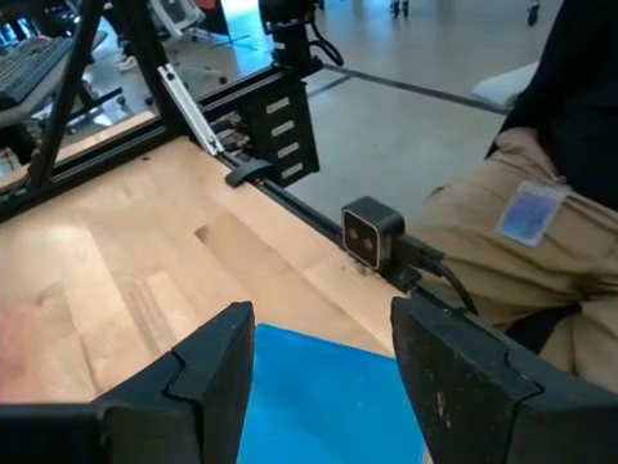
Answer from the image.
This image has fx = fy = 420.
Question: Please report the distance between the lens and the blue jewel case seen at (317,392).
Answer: 26.5 cm

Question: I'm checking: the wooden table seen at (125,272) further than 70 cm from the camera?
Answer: no

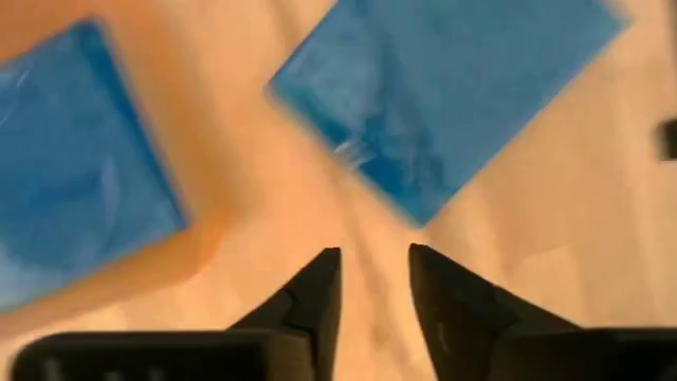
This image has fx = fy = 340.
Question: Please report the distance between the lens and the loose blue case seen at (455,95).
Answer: 20.4 cm

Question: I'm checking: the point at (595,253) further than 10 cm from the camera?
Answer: yes

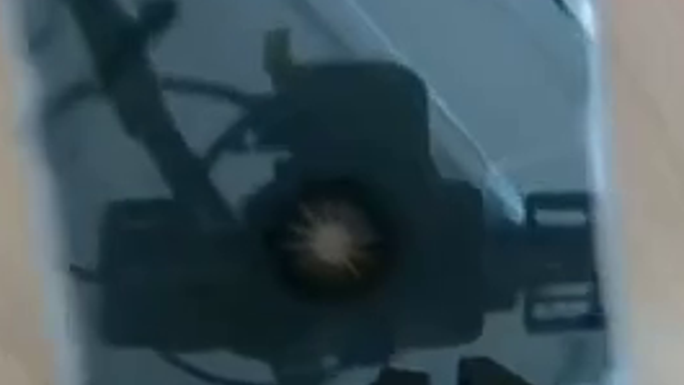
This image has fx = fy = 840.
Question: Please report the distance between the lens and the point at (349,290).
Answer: 19.5 cm

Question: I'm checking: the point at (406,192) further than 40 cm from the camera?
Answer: no

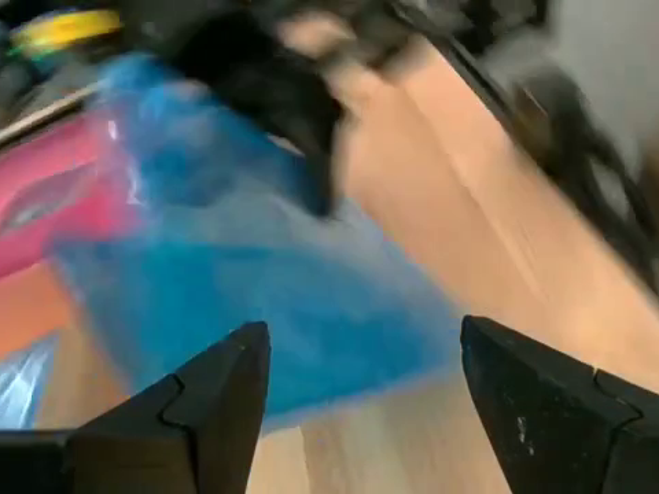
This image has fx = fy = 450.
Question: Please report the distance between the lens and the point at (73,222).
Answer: 37.2 cm

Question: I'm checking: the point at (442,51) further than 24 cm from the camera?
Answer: yes

